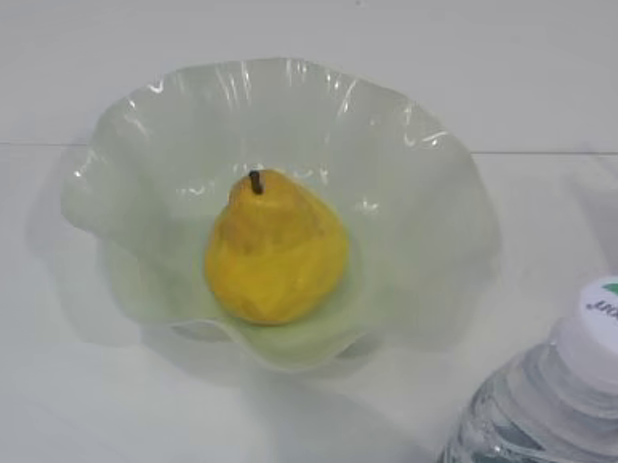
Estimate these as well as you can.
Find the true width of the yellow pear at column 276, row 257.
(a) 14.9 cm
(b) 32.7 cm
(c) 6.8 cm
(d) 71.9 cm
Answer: c
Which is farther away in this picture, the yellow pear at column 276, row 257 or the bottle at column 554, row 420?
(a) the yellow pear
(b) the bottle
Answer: a
